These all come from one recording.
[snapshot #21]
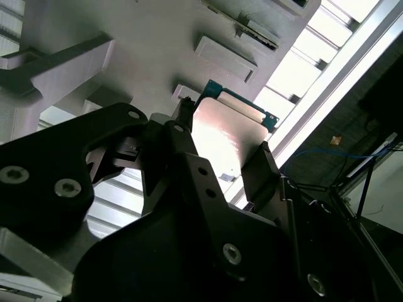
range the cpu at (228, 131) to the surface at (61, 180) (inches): 3.7
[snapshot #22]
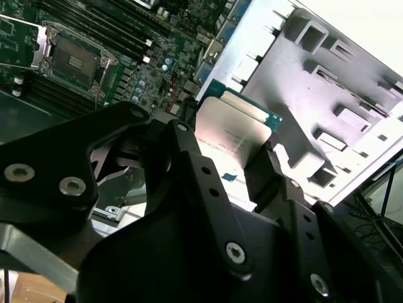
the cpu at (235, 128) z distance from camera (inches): 5.7
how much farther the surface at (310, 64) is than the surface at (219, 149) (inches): 7.7
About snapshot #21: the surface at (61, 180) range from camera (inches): 2.6
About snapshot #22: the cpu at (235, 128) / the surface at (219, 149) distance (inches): 0.6
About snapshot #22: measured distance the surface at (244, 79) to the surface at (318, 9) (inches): 4.9
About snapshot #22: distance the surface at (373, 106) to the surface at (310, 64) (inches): 4.5
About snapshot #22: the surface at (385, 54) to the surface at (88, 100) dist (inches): 16.8
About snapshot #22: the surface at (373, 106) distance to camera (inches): 14.0
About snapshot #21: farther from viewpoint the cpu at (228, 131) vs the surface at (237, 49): surface at (237, 49)
